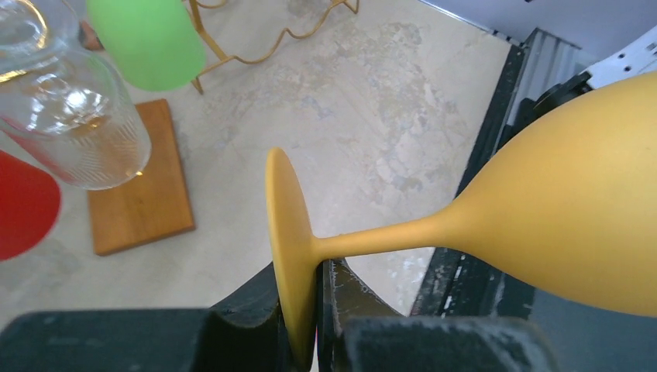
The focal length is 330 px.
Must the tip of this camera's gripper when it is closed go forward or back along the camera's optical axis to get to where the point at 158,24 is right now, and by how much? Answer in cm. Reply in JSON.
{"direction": "forward", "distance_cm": 12.5}

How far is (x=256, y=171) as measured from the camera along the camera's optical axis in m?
0.495

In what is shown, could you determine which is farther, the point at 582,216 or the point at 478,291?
the point at 478,291

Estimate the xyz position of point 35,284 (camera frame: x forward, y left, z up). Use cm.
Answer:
(40.3, 36.5, -11.7)

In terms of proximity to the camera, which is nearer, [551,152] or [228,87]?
[551,152]

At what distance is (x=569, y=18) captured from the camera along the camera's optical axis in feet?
2.086

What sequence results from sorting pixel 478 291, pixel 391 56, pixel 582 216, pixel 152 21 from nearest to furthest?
pixel 582 216 < pixel 152 21 < pixel 478 291 < pixel 391 56

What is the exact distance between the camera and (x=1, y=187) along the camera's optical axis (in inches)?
8.95

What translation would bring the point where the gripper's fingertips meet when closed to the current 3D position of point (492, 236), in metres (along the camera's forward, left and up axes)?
(-0.047, -0.056, 0.010)

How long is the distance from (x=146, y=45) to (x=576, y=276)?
329mm

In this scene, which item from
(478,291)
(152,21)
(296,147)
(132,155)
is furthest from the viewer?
(296,147)

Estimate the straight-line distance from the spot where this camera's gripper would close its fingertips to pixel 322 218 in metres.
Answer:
0.331

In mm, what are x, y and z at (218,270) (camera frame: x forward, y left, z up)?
(434, 151, -107)

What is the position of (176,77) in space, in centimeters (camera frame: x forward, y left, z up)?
(31.7, 15.1, 10.7)

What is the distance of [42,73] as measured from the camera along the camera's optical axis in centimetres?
16.5

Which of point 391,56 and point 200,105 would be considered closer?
point 200,105

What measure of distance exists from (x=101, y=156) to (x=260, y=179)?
27.8 centimetres

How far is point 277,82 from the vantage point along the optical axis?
0.563 m

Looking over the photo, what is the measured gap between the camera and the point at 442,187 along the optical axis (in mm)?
521

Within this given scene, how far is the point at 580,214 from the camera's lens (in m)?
0.086

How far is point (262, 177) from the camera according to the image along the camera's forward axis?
1.618 feet

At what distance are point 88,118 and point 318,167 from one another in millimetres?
336

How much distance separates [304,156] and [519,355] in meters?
0.492

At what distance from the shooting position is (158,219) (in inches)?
17.01

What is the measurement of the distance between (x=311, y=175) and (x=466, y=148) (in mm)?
266

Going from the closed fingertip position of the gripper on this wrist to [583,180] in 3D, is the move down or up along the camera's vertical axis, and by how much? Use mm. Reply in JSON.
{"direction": "up", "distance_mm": 26}

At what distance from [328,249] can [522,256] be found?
59 mm
